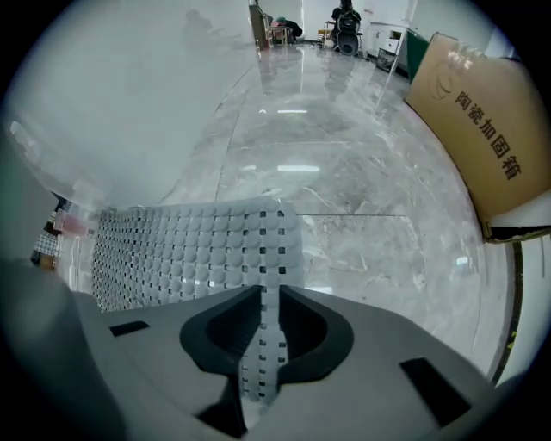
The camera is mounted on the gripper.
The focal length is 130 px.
deeper of pixel (314, 118) and pixel (314, 284) - pixel (314, 118)
real distance pixel (314, 284) to pixel (371, 147) - 32.7 cm
pixel (314, 118) → pixel (203, 295) length - 46.3 cm
measured depth of pixel (213, 274) - 18.4 cm
pixel (371, 147) camera range - 24.2 cm
pixel (175, 238) depth value - 20.9 cm
pixel (203, 295) range from camera - 17.5 cm
pixel (213, 274) distance from pixel (175, 238) - 10.9 cm
